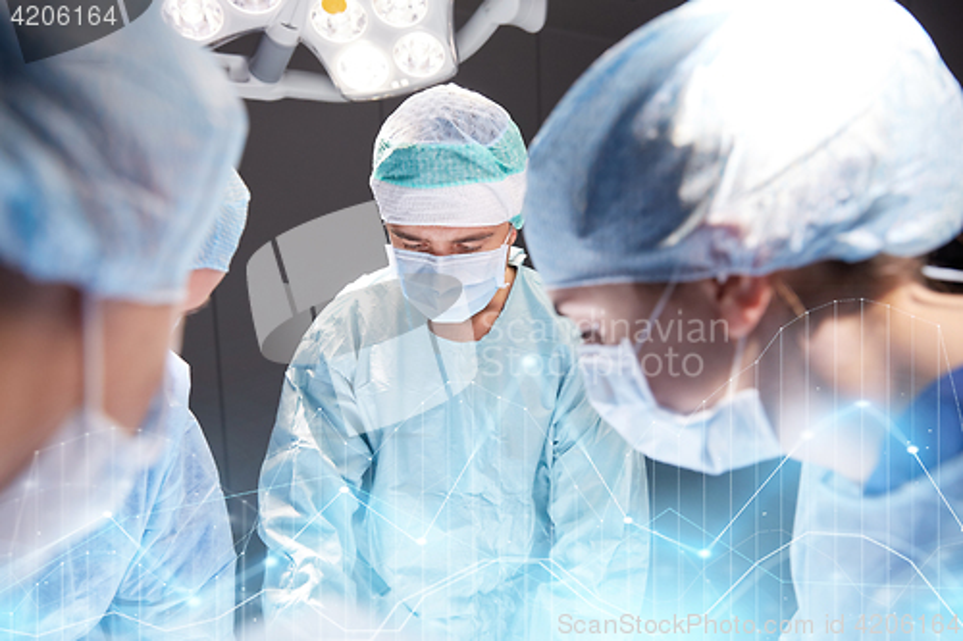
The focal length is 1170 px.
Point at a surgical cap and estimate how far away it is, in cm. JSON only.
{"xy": [449, 162], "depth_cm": 148.4}
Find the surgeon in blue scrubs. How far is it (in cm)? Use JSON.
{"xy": [449, 416], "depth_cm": 155.9}
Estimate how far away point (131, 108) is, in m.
1.35
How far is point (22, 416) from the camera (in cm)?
139.4
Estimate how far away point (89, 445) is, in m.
1.44
